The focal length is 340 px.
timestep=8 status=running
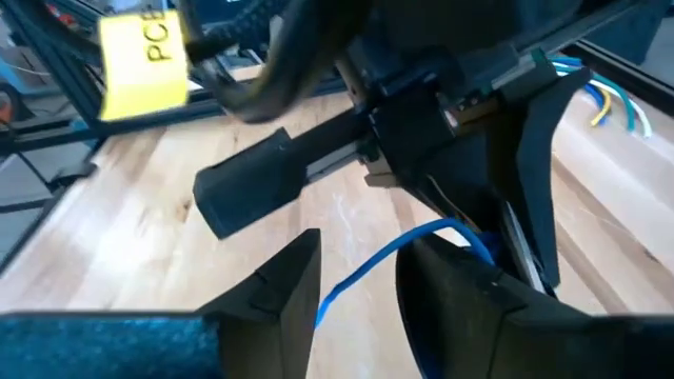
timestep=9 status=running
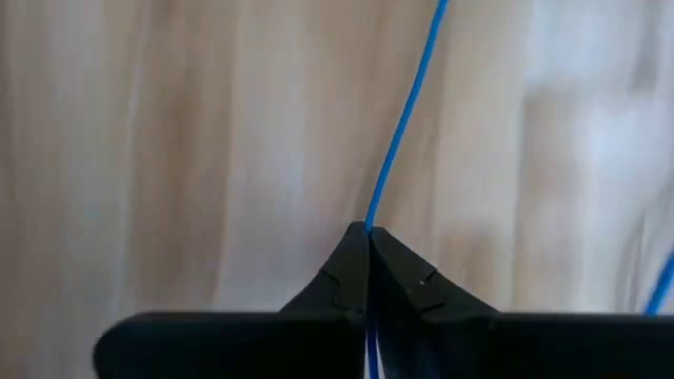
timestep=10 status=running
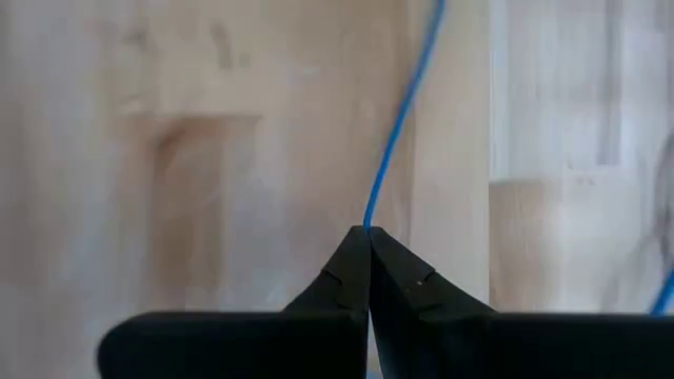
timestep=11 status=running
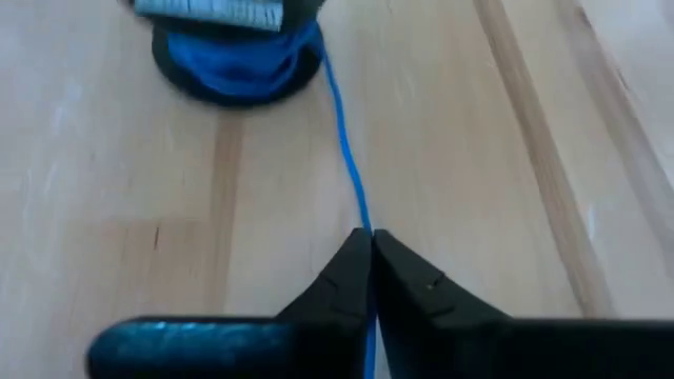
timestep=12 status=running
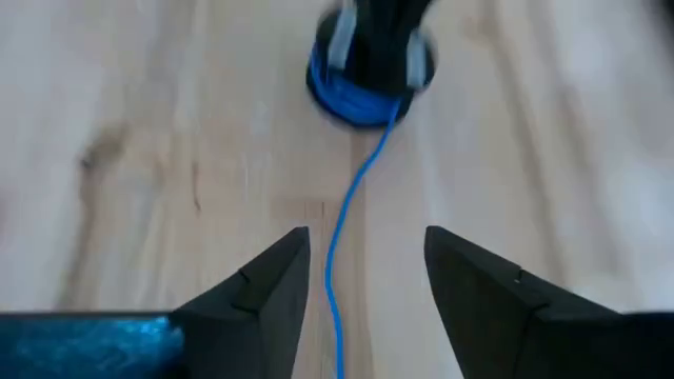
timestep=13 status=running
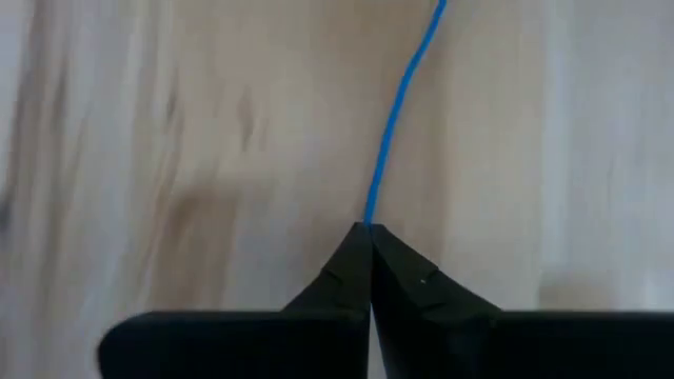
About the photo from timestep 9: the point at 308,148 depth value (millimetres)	104
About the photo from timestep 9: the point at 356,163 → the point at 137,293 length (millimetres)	73
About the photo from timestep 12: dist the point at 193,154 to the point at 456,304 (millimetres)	141
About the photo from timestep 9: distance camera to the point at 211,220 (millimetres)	96
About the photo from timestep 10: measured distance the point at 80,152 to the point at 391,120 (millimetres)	98
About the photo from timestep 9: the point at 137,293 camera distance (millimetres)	91
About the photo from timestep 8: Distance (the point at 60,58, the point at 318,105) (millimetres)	355
